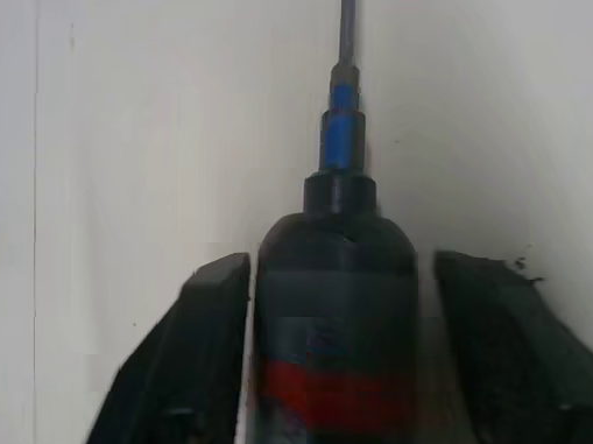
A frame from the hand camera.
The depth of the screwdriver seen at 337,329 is 8.2 cm.
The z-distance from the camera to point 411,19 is 11.2 cm.
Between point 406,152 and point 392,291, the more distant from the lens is point 406,152.
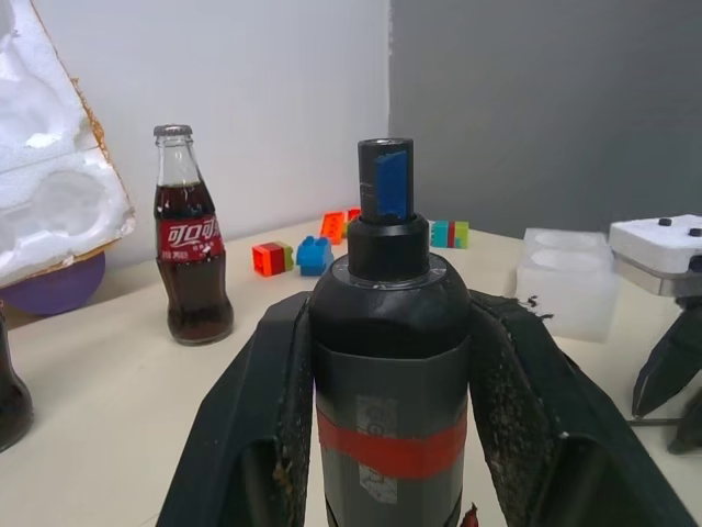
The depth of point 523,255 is 42.4 cm.
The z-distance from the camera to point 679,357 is 24.3 cm.
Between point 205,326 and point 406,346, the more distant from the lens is point 205,326.
